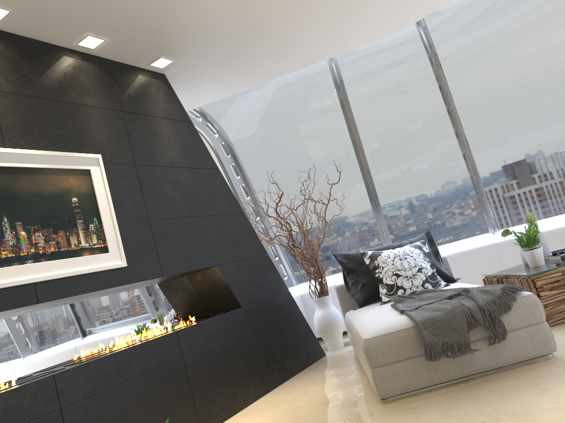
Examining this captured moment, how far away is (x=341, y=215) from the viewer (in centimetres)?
639

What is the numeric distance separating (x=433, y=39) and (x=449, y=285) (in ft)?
9.60

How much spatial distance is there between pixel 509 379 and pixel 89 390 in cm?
247

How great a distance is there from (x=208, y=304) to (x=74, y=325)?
129cm

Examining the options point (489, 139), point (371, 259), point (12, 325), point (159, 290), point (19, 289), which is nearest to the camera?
point (19, 289)

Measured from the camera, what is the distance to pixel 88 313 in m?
3.42

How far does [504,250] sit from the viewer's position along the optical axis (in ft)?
18.3

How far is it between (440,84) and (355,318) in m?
3.24

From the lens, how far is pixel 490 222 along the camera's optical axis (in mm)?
5879

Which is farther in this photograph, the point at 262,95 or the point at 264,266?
the point at 262,95

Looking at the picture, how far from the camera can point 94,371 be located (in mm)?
2926

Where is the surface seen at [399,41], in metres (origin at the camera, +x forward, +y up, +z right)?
(5.59, 1.95, 1.34)

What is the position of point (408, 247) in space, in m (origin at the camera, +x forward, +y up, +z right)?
(4.54, -0.34, 1.17)

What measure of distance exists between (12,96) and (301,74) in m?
3.49

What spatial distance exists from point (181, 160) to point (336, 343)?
264cm

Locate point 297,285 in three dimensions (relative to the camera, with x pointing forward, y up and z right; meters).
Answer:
(6.59, -0.99, 0.20)

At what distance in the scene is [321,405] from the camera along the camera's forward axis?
341cm

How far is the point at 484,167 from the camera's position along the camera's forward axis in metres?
5.93

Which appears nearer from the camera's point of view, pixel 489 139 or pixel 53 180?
pixel 53 180

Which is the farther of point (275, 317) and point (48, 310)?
point (275, 317)

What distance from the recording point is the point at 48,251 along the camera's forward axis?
2.91 meters

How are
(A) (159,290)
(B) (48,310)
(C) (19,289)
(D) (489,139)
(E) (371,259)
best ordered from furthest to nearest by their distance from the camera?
(D) (489,139)
(E) (371,259)
(A) (159,290)
(B) (48,310)
(C) (19,289)

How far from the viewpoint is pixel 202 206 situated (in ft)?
13.7
